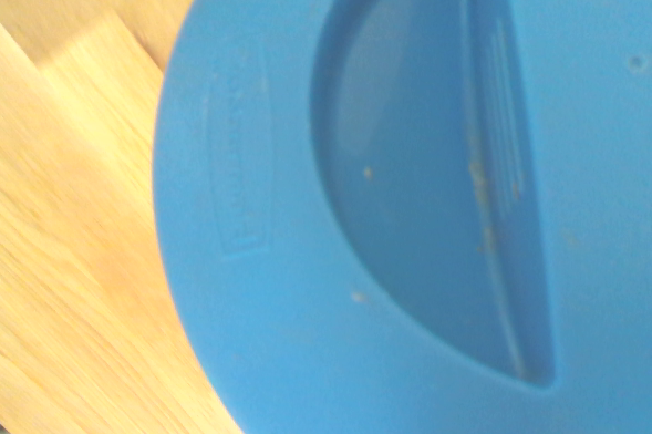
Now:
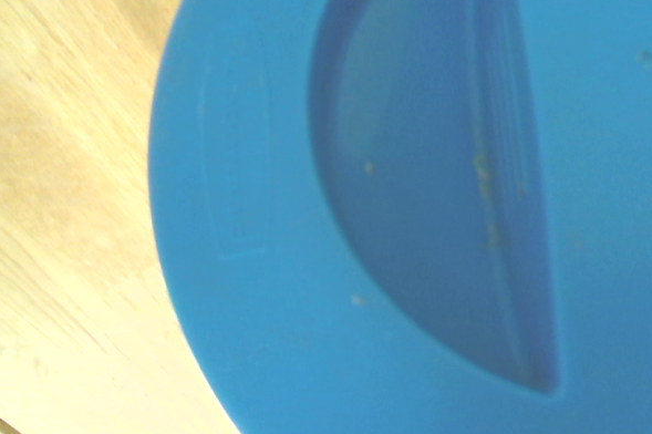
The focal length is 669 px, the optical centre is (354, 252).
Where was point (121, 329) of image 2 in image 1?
out of view
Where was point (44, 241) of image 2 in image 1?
[160, 353]
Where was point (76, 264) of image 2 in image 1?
[185, 373]
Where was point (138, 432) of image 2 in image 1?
out of view
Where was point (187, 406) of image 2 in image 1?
out of view
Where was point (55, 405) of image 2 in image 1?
out of view
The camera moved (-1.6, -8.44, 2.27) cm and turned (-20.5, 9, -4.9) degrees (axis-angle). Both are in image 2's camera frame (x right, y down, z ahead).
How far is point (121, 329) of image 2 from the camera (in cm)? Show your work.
In image 1: out of view, so can't triangulate
Depth by eye ≈ 37.4 cm
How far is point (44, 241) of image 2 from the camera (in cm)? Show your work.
In image 1: (160, 353)
Lens distortion: small
Without the rotation = (160, 353) rotated by (20.5, -9, 4.9) degrees = (37, 86)
Parallax in y = 86 - 241 = -155 px
Pixels from centre = 86 - 252 = -166 px
Depth = (focal length * move down - pixels from centre * move ahead) / parallax = (669 * (-8.44) - (-166) * 2.27) / (-155) = (-5646.36 - (-376.82)) / (-155) = -5269.54 / (-155) = 34.0 cm
